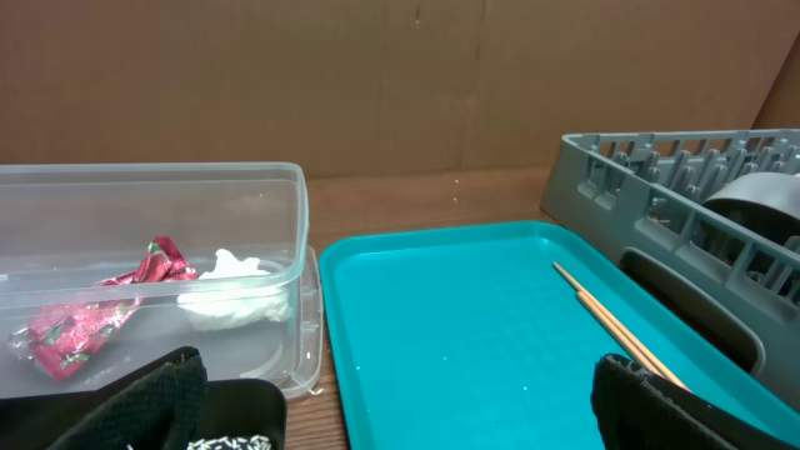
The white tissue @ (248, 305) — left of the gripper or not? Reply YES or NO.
YES
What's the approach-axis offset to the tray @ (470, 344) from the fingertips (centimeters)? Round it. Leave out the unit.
19
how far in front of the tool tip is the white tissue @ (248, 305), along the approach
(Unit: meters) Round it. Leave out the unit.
0.12
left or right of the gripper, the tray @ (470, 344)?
right
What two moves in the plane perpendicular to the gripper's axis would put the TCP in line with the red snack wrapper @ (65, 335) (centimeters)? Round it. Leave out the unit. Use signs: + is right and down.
-21, 10
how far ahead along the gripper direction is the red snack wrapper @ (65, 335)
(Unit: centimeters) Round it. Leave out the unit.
12
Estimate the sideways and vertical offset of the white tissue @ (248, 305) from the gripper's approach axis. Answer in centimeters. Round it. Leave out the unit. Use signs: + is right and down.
-9, 7
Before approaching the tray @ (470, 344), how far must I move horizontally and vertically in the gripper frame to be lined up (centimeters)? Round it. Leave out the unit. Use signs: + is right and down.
6, 16
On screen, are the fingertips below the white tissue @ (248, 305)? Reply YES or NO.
YES
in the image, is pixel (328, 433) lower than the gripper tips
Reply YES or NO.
YES
